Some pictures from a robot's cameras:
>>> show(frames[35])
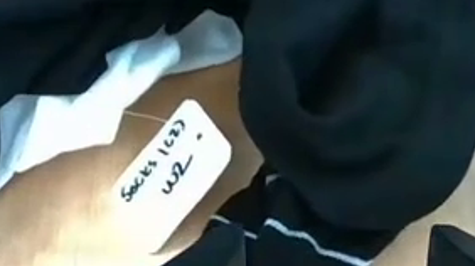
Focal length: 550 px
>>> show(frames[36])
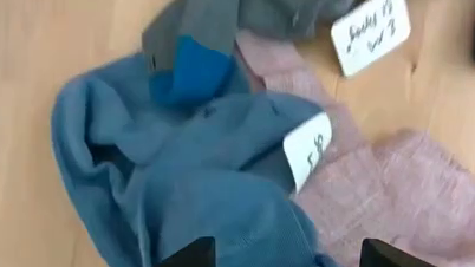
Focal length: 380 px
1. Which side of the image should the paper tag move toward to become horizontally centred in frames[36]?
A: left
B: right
A: left
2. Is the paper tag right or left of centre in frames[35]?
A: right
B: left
B: left
